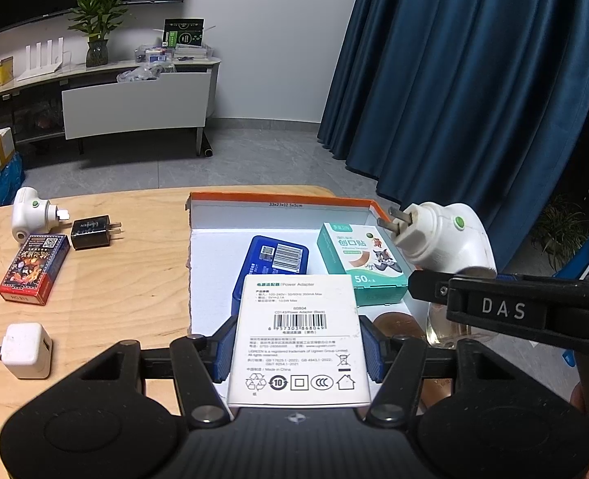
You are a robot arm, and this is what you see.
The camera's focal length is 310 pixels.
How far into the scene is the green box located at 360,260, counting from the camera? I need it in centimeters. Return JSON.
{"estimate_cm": 30.6}

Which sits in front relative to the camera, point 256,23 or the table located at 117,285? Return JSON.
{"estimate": "table located at 117,285"}

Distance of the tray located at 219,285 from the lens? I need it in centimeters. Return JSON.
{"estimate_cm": 28.8}

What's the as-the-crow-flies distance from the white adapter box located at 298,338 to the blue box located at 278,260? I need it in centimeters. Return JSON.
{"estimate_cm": 15.2}

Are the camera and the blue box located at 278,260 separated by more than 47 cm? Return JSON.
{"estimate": false}

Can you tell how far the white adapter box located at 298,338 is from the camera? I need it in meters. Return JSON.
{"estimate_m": 0.131}

